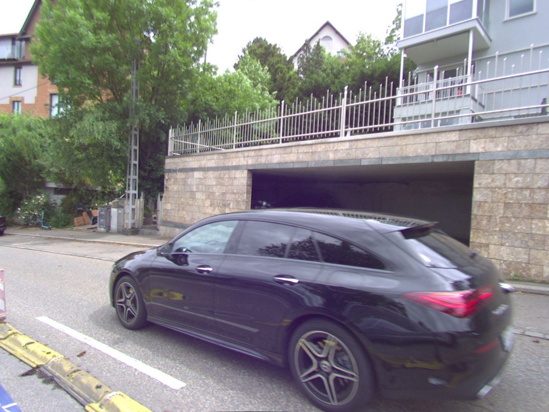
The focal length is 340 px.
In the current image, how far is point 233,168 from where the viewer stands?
1151 centimetres

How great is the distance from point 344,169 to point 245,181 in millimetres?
3130

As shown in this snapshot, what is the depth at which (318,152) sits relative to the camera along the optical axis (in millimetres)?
9151

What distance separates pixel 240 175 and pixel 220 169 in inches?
41.0

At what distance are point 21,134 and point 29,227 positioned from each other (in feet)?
17.5

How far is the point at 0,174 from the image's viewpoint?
18574 millimetres

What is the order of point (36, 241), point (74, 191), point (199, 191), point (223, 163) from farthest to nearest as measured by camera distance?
point (74, 191)
point (36, 241)
point (199, 191)
point (223, 163)

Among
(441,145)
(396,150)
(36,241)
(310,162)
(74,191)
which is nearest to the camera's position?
(441,145)

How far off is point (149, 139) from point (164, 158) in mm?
1428

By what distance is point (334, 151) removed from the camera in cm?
883

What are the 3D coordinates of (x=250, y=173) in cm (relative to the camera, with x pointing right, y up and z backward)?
(-77, 103, -1109)

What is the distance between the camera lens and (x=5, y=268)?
8279mm

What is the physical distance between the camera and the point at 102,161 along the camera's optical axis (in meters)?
14.7

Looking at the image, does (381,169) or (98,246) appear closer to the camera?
(381,169)

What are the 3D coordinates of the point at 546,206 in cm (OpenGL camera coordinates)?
(456, -1, -605)

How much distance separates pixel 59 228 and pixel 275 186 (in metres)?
12.6

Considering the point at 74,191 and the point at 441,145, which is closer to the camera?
the point at 441,145

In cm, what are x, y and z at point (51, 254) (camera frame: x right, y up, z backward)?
(-718, -154, -1062)

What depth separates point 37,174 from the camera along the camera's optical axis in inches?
748

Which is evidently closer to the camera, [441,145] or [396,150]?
[441,145]

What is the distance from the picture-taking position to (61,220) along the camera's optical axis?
18.9 meters

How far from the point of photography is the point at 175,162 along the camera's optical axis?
1389 centimetres

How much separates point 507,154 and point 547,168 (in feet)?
2.02
